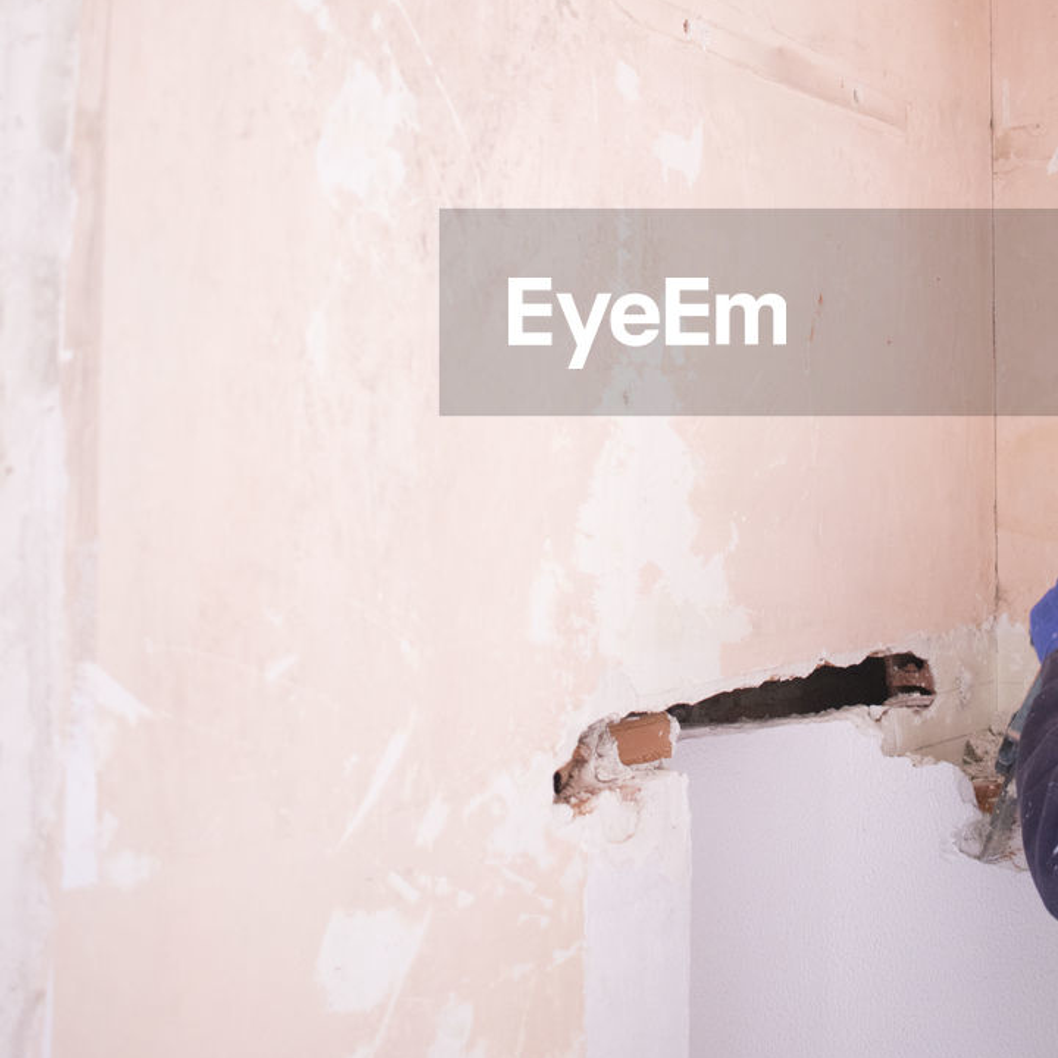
Prompt: Quick one: depth of the hole in wall near 731,709, in centimeters? Just the number.
Response: 171

